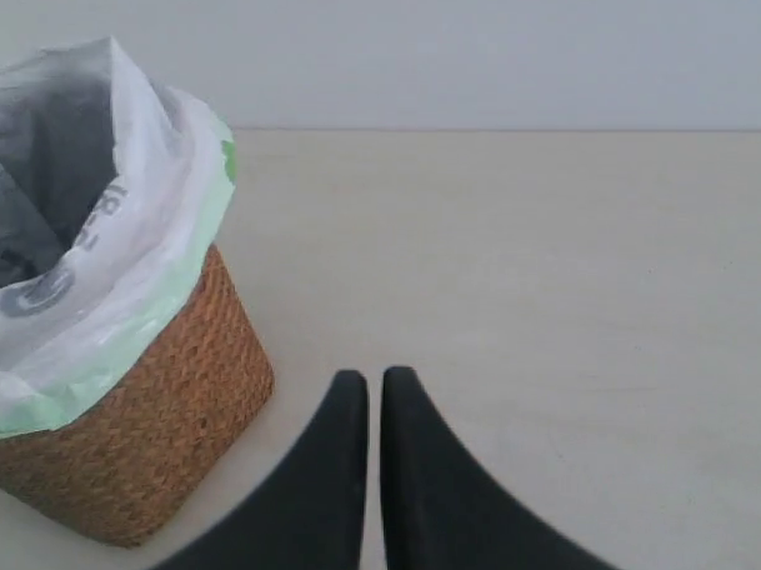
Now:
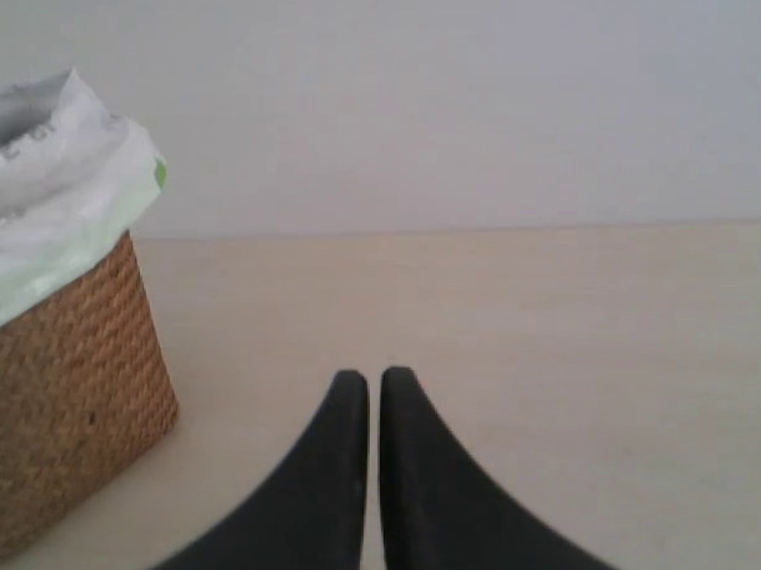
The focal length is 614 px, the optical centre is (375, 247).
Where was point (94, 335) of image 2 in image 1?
[194, 355]
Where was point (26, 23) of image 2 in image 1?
out of view
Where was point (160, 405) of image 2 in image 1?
[259, 383]
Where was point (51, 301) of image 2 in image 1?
[152, 345]
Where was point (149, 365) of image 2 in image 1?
[245, 352]
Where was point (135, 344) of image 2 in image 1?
[230, 341]
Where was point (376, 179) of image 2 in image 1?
[446, 79]
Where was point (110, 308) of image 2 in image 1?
[204, 323]
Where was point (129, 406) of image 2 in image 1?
[233, 398]
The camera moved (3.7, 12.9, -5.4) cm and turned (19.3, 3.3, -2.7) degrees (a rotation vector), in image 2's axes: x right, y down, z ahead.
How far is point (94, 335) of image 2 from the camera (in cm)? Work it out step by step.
Match in image 1: (194, 355)
Lens distortion: small
With the camera's turn undone = (194, 355) rotated by (-19.3, -3.3, 2.7) degrees = (117, 585)
Shift in y = 585 − 335 = 250 px
Pixels from centre = 585 − 247 = 338 px
Depth = (focal length × move down − pixels from centre × move ahead) ÷ shift = (614 × 12.9 − 338 × (-5.4)) ÷ 250 = (7920.6 − (-1825.2)) ÷ 250 = 9745.8 ÷ 250 = 39.0 cm
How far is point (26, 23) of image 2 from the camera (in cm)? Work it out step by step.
Match in image 1: out of view, so can't triangulate
Estimated depth ≈ 74.5 cm
